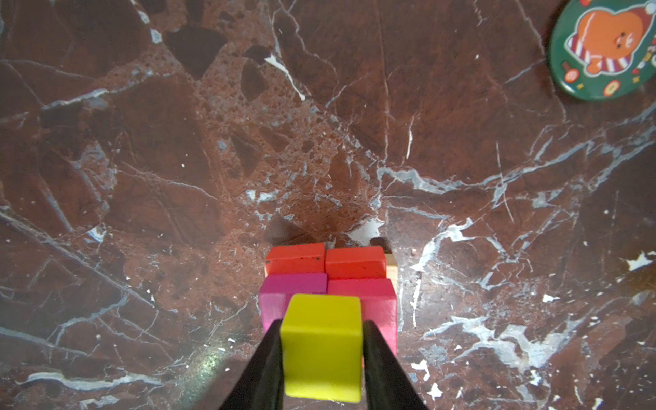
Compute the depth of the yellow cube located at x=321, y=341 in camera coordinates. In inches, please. Around 3.2 inches
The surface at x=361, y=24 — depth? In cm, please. Around 11.2 centimeters
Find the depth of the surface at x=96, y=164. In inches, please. Around 5.4 inches
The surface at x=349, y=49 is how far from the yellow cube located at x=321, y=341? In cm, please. Around 12.3 centimeters
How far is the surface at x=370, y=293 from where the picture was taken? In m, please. Around 0.100 meters
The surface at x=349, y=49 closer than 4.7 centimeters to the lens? No
